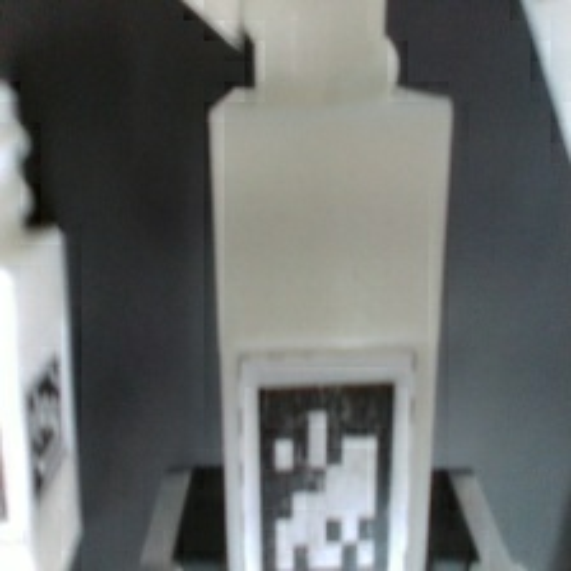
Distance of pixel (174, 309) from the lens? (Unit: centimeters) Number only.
13.7
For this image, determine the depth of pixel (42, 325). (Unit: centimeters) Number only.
11.7
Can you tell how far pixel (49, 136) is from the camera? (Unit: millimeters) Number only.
125
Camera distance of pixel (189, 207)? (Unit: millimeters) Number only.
133
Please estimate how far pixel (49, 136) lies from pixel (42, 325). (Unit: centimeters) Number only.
3.3
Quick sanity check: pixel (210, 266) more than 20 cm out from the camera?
no
